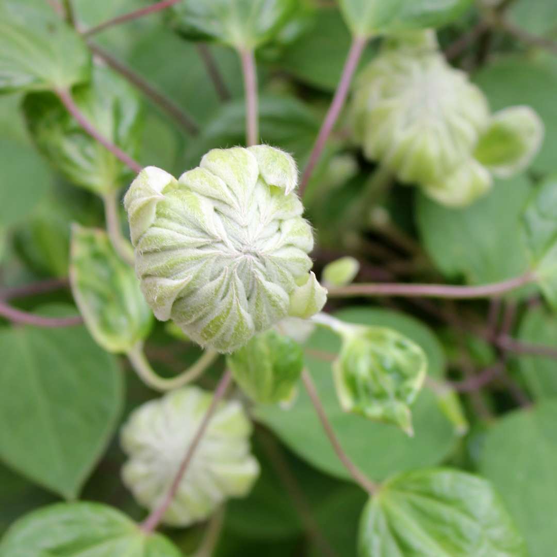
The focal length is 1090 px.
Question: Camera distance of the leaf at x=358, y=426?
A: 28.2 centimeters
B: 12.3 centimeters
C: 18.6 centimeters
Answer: A

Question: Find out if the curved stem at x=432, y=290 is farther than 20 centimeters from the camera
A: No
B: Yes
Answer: B

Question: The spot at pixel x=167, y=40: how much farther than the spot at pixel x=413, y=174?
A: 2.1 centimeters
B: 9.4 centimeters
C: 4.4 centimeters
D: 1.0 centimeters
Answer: C

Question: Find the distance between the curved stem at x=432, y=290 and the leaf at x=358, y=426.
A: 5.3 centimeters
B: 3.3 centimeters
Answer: A

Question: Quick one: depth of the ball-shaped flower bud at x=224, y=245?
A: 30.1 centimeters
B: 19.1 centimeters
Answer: B

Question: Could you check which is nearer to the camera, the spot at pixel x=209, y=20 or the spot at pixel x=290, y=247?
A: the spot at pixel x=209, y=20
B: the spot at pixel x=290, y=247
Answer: B

